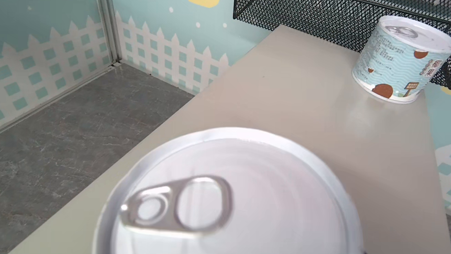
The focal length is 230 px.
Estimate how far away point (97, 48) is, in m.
0.826
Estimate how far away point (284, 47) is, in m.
0.314
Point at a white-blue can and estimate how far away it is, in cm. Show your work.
Position in the image: (406, 51)
Edges: (382, 98), (424, 23)
Apparent size = sqrt((424 - 382)^2 + (98 - 23)^2) = 86 px
Real size: about 9.1 cm
Distance from the camera = focal length * real size / apparent size = 230 * 9.1 / 86 = 24.3 cm
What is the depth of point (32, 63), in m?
0.654
